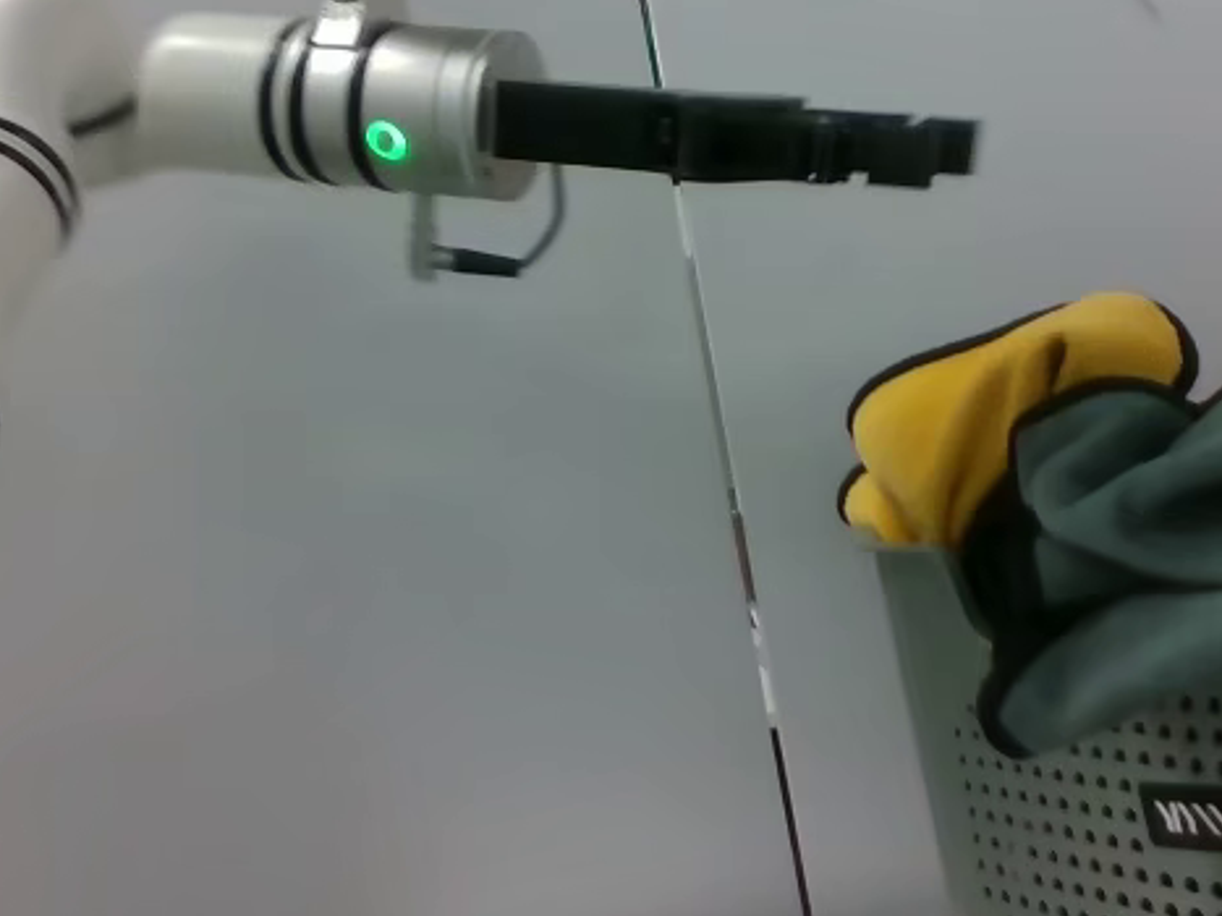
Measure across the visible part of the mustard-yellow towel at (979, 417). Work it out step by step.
Real span ~ 14.4 cm
Opposite edges: (846, 517), (1141, 296)
Apparent span = sqrt((1141 - 846)**2 + (517 - 296)**2) = 369 px
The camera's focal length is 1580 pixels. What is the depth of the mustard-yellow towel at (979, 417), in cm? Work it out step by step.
Distance from the camera = focal length * real span / apparent span = 1580 * 14.4 / 369 = 61.7 cm
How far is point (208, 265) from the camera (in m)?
0.745
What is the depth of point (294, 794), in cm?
75.9
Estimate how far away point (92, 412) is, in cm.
74.8
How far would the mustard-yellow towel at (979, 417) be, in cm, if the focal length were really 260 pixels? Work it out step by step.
Distance from the camera = focal length * real span / apparent span = 260 * 14.4 / 369 = 10.1 cm
